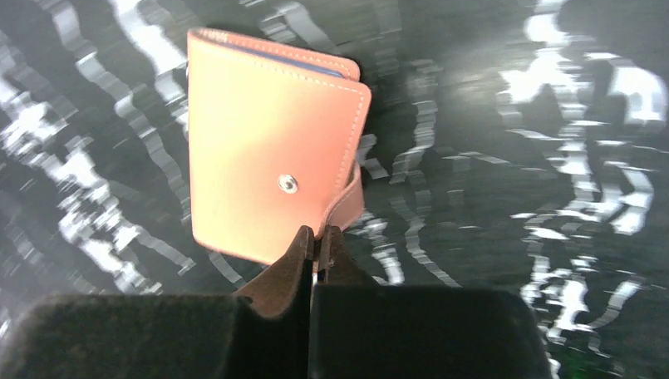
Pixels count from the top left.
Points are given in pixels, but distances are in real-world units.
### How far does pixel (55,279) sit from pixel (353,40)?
0.287 meters

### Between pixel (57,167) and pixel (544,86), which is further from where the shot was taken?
pixel (57,167)

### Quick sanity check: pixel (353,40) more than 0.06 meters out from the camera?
yes

